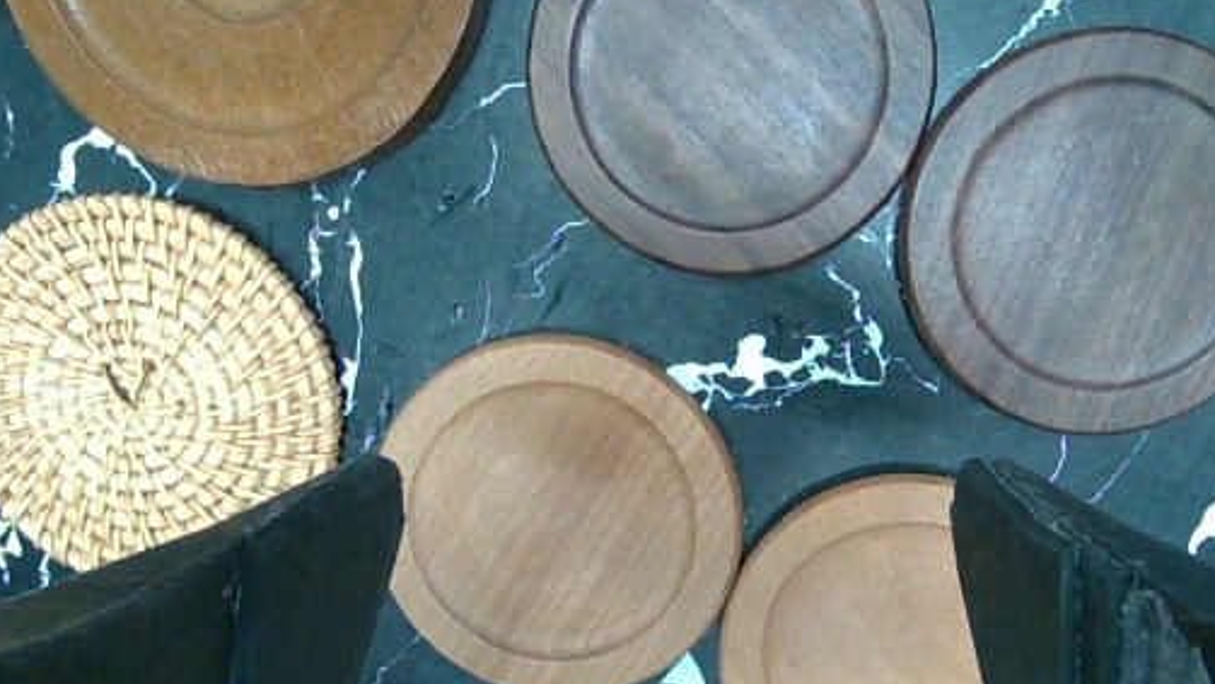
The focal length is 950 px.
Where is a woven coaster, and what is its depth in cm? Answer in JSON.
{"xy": [148, 387], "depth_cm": 22.6}
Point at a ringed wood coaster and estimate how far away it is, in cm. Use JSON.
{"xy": [571, 491], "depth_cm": 22.5}
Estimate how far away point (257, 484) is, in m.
0.229
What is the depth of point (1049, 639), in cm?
10.9
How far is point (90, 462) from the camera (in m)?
0.229
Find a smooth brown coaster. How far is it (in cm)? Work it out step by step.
Location: (733, 66)
Opposite edges: (530, 65), (933, 65)
Span in the image = 933 − 530 = 403 px
Real span ≈ 8.8 cm
Distance from the camera = focal length × real span / span in the image = 950 × 8.8 / 403 = 20.7 cm
